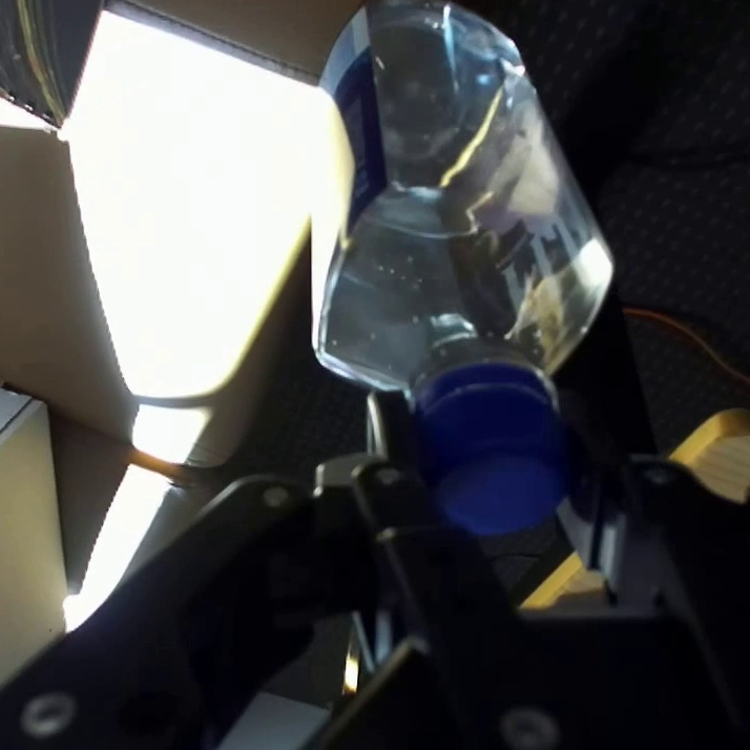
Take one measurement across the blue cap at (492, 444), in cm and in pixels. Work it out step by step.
Real size ~ 3.5 cm
Opposite edges: (480, 363), (505, 532)
Size in the image = sqrt((505 - 480)**2 + (532 - 363)**2) = 171 px
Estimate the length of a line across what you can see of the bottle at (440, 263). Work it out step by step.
Real size ~ 6.7 cm
Opposite edges: (330, 260), (613, 270)
Size in the image = sqrt((613 - 330)**2 + (270 - 260)**2) = 283 px
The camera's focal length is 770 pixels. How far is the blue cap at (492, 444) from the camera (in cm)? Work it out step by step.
Depth = focal length * real size / size in the image = 770 * 3.5 / 171 = 15.8 cm
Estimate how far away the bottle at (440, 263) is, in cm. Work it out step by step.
Depth = focal length * real size / size in the image = 770 * 6.7 / 283 = 18.2 cm
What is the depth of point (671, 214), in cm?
108.1
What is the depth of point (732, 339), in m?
1.204
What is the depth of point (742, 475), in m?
0.394
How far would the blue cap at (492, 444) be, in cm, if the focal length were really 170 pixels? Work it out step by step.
Depth = focal length * real size / size in the image = 170 * 3.5 / 171 = 3.5 cm
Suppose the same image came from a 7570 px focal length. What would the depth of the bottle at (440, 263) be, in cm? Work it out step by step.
Depth = focal length * real size / size in the image = 7570 * 6.7 / 283 = 179.2 cm
